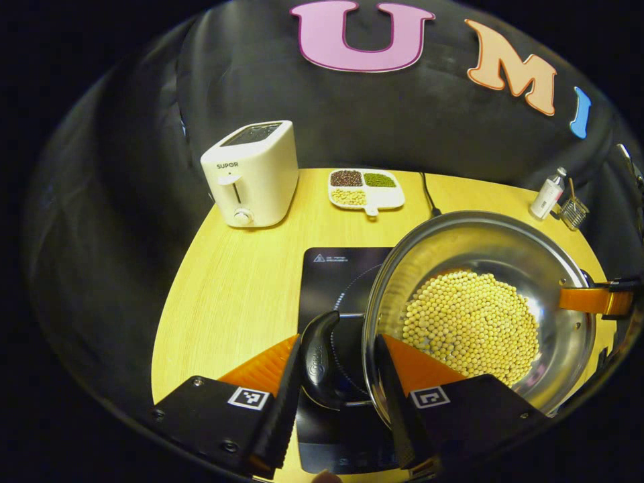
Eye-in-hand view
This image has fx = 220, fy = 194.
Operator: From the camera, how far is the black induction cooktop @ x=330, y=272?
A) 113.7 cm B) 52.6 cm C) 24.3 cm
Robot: C)
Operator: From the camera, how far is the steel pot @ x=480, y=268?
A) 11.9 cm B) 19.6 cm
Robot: B)
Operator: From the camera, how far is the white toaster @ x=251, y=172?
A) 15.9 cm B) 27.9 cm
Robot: B)
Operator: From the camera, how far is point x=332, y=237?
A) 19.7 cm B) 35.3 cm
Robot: B)
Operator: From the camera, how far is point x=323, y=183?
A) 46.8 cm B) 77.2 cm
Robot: A)
